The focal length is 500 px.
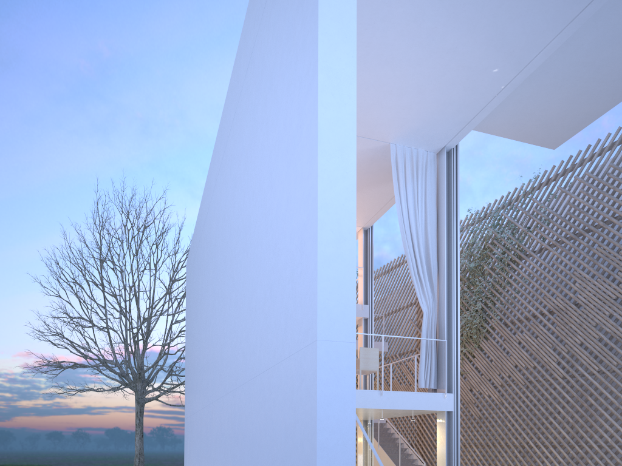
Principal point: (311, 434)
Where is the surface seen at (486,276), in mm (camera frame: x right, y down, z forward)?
(2328, -2093, 6639)

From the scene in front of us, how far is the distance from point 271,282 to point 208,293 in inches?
132

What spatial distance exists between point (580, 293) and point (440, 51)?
2.96 meters

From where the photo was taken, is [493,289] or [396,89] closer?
[396,89]

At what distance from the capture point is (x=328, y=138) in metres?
2.30

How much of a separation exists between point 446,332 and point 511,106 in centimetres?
205

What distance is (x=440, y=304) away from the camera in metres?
4.76

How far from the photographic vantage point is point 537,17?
130 inches

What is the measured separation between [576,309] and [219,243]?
12.8 feet

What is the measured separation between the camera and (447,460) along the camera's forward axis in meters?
4.74

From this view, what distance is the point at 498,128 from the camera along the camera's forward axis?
15.7 ft

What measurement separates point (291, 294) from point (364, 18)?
2156 mm

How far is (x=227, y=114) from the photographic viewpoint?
4.86m

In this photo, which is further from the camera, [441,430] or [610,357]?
[610,357]

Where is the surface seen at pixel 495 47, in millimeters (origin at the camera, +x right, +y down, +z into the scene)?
(1311, -2744, 3542)

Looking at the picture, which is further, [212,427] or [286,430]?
[212,427]

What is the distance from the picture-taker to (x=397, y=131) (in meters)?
4.51

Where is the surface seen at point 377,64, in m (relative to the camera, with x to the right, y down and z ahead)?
(0.49, -2.74, 3.71)

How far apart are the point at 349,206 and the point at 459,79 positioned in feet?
8.08

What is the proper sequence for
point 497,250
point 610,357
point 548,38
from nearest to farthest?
point 548,38
point 610,357
point 497,250

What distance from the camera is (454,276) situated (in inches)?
186

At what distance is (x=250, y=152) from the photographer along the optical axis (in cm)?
376

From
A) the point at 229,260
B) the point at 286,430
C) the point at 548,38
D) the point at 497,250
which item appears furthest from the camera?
the point at 497,250
